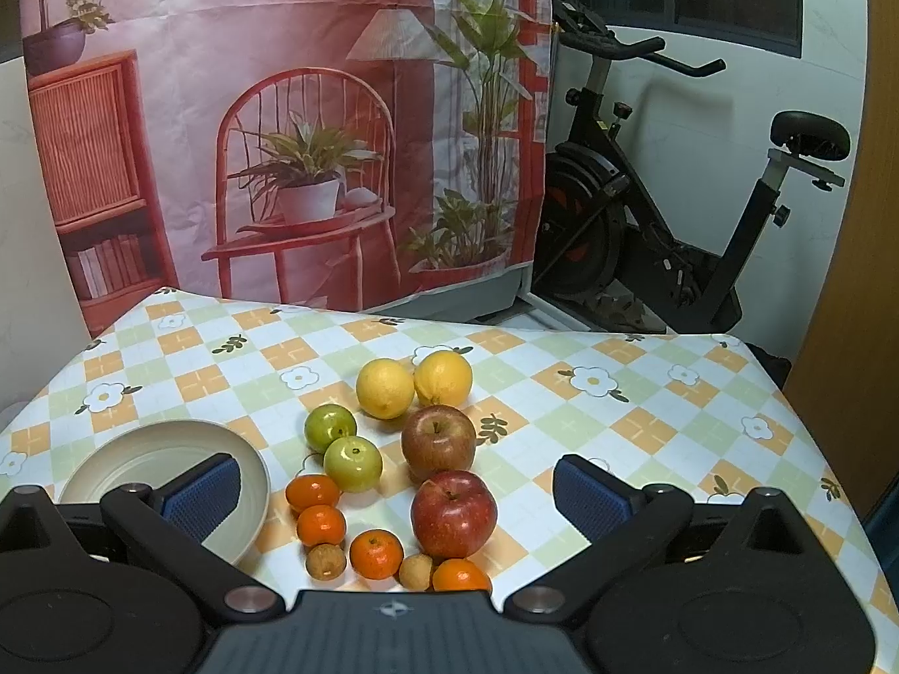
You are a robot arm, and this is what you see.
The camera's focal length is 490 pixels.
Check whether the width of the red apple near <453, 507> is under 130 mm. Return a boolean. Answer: true
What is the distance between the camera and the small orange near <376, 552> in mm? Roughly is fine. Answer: ~318 mm
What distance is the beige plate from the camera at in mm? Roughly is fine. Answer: ~421 mm
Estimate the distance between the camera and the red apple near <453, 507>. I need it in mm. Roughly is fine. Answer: ~317 mm
